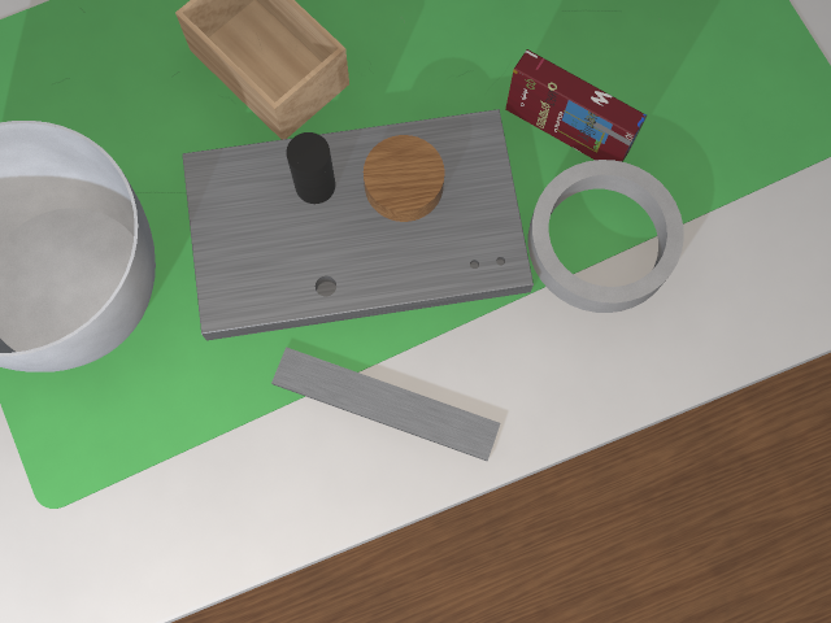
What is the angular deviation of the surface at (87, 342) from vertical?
Approx. 2°

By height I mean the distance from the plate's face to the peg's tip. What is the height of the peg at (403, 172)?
Approx. 20 mm

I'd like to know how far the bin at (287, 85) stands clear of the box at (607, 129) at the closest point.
Approx. 109 mm

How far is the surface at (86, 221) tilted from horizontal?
Approx. 0°

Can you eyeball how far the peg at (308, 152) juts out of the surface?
Approx. 52 mm

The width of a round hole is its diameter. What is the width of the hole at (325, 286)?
Approx. 14 mm

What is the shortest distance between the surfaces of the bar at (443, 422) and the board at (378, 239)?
Approx. 13 mm

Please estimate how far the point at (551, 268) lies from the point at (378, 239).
Approx. 112 mm

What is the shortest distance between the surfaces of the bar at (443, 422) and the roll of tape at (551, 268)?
Approx. 92 mm

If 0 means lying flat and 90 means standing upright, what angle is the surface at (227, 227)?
Approx. 0°

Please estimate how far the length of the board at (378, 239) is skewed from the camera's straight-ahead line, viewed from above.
Approx. 79°

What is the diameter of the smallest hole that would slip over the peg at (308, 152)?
Approx. 26 mm

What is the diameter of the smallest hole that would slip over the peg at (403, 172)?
Approx. 52 mm

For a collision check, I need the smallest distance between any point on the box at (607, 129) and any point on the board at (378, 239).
Approx. 10 mm

